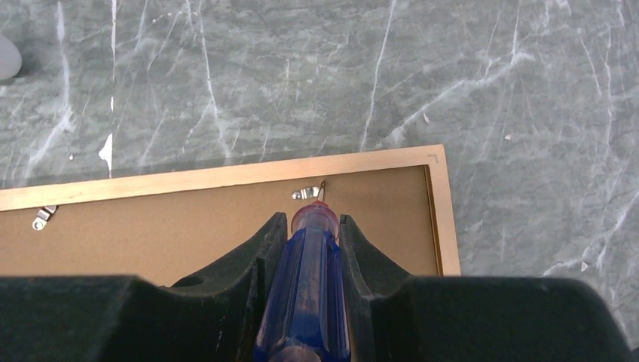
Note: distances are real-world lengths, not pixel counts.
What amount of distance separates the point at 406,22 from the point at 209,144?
0.654ft

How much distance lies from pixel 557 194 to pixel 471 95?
119mm

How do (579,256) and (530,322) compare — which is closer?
(530,322)

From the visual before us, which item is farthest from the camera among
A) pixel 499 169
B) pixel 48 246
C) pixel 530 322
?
pixel 499 169

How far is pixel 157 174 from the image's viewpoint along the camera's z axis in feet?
0.776

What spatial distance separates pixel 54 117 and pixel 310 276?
10.35 inches

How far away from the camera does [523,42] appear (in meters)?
0.297

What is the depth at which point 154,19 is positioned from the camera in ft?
0.864

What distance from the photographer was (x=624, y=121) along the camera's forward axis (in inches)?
11.92

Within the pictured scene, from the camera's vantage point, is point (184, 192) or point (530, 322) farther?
point (184, 192)

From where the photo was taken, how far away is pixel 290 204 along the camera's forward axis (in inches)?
10.18

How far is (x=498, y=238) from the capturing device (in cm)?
28.3

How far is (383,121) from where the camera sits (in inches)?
10.95

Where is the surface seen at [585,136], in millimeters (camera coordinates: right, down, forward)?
(239, -40, 298)

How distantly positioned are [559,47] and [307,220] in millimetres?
308

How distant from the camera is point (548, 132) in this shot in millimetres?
294

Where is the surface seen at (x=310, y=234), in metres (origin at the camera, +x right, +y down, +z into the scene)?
(-0.006, 0.022, 0.133)

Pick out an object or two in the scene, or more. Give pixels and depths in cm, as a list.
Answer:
- screwdriver [305,290]: 10.1 cm
